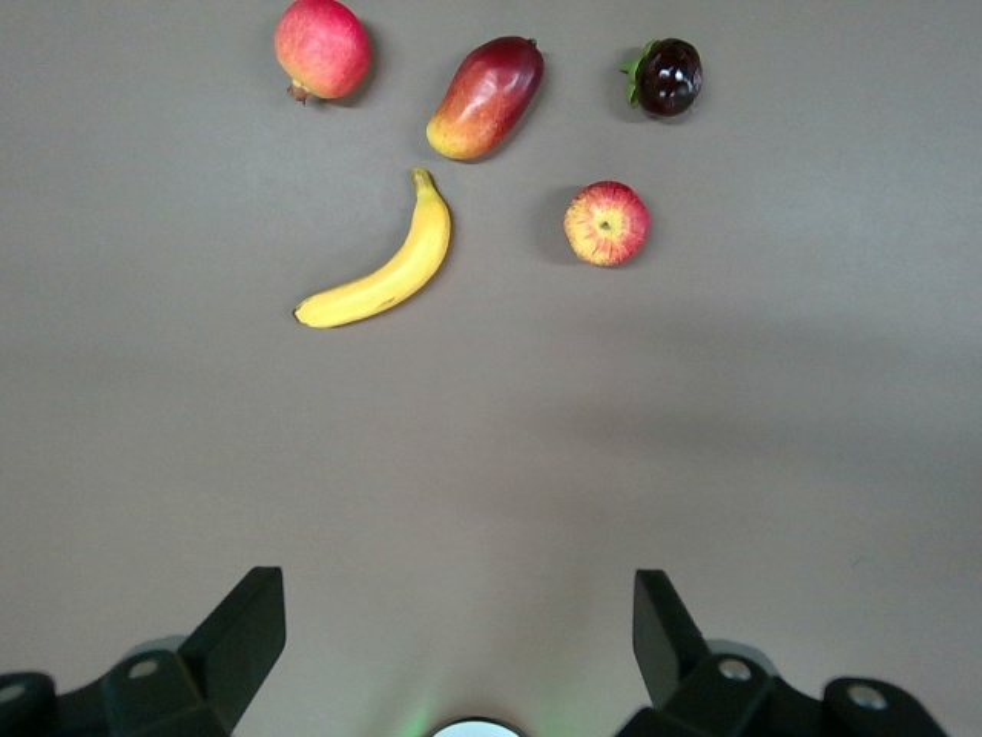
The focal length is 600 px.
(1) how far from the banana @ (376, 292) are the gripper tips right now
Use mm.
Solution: around 439 mm
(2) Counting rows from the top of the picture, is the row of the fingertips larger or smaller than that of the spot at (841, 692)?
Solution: smaller
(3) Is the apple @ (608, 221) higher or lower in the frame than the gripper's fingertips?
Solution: higher
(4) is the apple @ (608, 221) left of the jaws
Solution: no
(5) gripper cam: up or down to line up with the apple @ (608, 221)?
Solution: up
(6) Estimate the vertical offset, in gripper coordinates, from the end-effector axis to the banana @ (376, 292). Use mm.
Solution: 105 mm up
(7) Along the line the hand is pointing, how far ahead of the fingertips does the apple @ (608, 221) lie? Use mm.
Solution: around 368 mm
